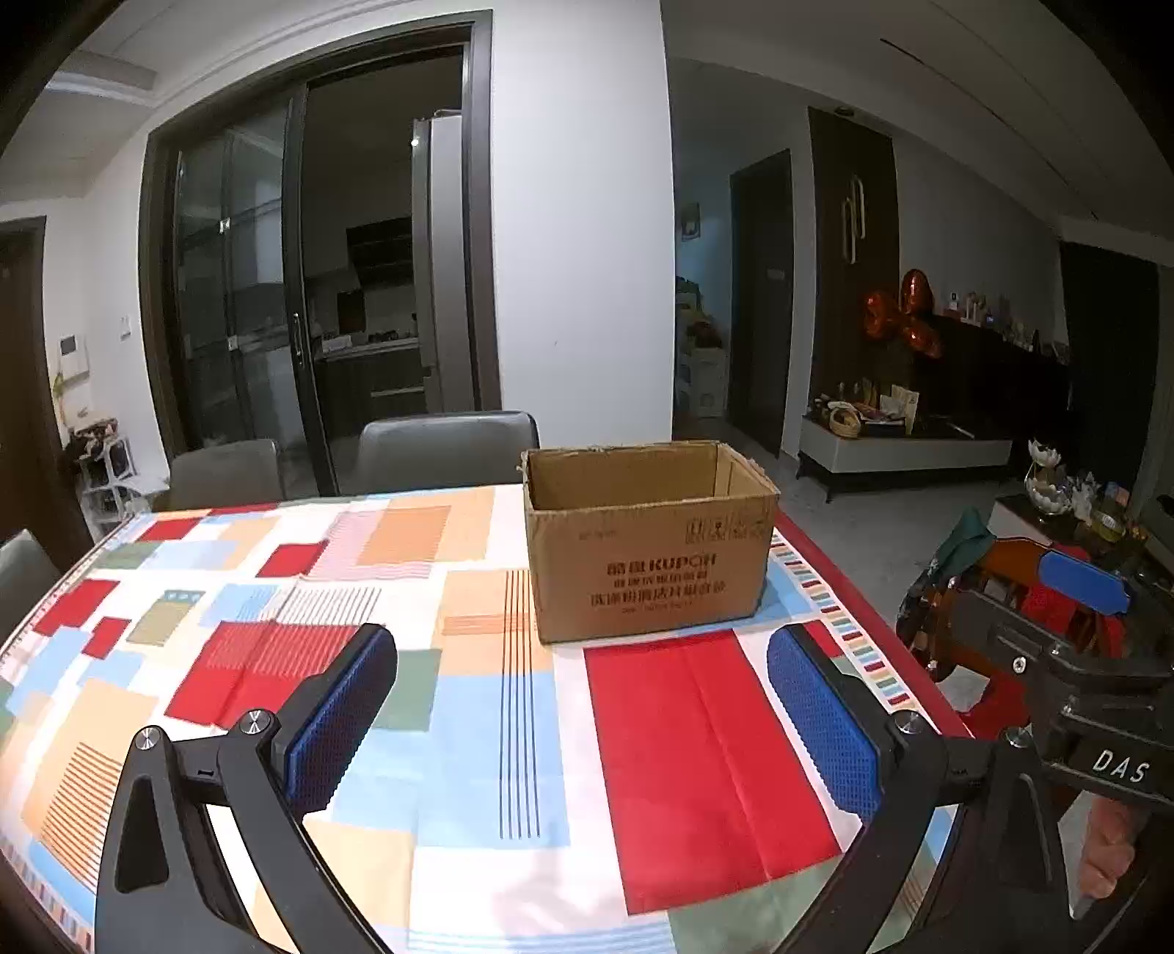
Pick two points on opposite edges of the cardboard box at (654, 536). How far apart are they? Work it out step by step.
True size: about 20.3 cm
Opposite edges: (647, 445), (662, 630)
Size in pixels = sqrt((662 - 647)^2 + (630 - 445)^2) = 186 px
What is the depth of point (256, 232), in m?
1.138
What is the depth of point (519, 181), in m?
1.148
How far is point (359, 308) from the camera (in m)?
3.270
